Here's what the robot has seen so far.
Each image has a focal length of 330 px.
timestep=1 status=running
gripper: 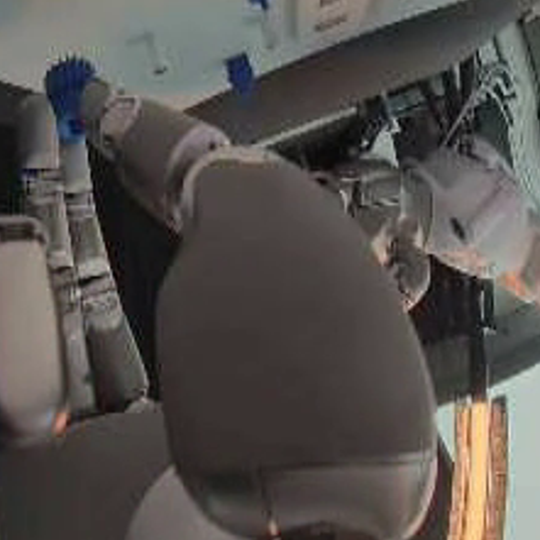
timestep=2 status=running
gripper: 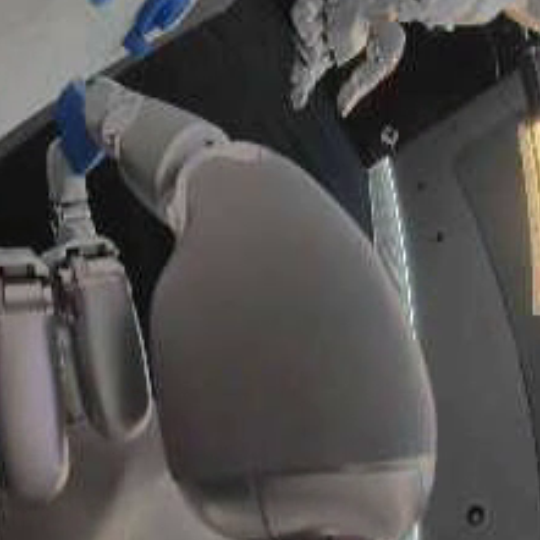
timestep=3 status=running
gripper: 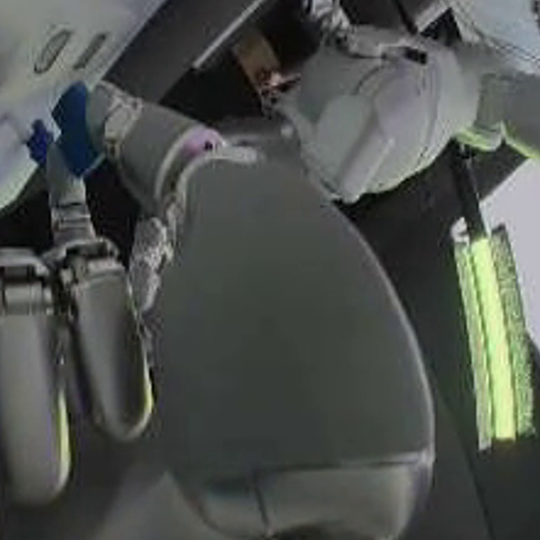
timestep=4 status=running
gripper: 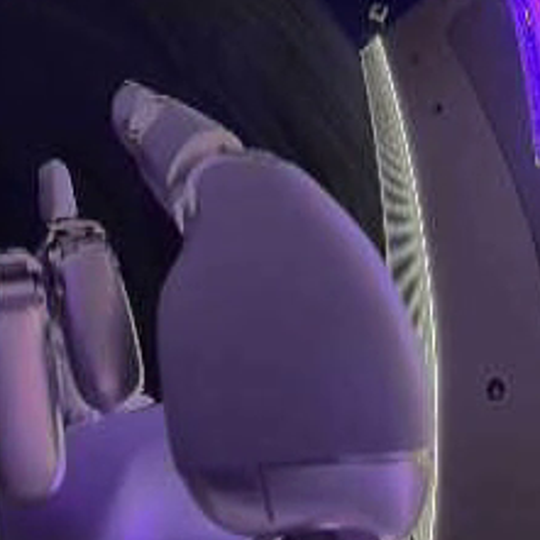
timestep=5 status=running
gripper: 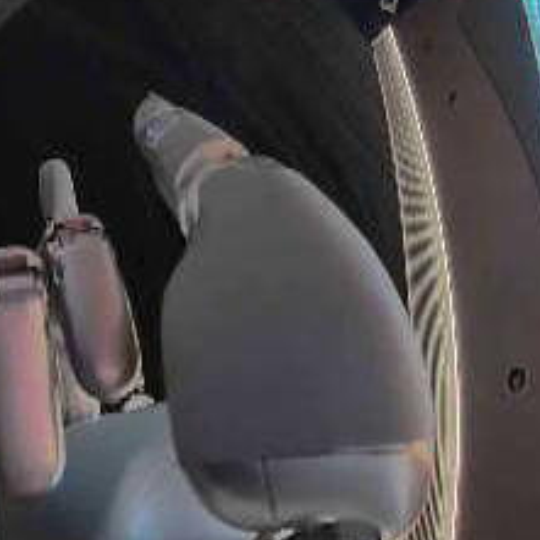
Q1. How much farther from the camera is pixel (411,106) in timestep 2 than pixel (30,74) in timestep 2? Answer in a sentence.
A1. My estimate is 249.1 centimeters.

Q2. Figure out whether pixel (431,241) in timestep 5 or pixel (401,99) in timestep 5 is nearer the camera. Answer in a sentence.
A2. Pixel (431,241) in timestep 5 is in front.

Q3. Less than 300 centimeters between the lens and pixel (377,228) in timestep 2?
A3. Yes

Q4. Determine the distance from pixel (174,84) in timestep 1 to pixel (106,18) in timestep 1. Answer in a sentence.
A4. They're about 11.4 centimeters apart.

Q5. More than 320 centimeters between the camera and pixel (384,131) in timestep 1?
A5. No

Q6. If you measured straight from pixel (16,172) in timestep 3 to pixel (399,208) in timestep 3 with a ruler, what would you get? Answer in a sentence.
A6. I'd say 308.2 centimeters.

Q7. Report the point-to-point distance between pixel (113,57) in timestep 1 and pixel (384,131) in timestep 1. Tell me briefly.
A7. Roughly 148.5 centimeters.

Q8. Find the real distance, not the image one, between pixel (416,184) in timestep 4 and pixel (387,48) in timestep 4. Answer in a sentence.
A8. It's about 116.1 centimeters.

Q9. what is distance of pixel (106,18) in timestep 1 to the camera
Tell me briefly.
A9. Somewhere near 12.6 centimeters.

